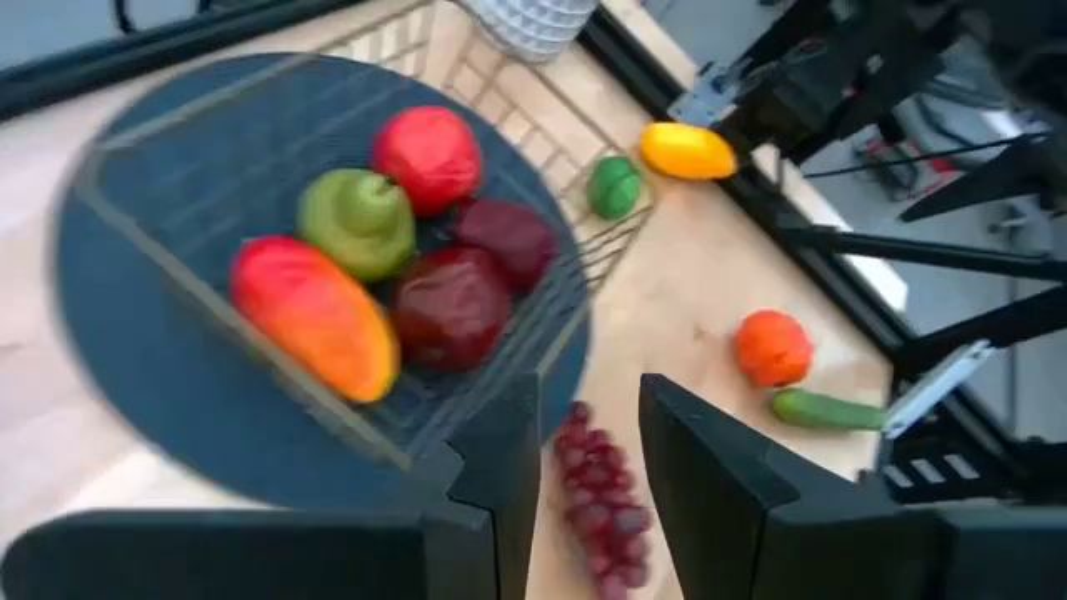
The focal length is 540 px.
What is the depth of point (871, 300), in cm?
71.0
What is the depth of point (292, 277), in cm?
31.5
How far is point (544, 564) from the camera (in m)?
0.376
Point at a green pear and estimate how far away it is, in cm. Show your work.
Location: (357, 219)
Endpoints: (313, 183), (410, 257)
Size in the image = √((410 − 313)² + (257 − 183)²) = 122 px
Real size ≈ 7.8 cm
Depth = focal length × real size / size in the image = 540 × 7.8 / 122 = 34.5 cm
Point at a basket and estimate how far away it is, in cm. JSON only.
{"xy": [212, 199], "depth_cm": 36.6}
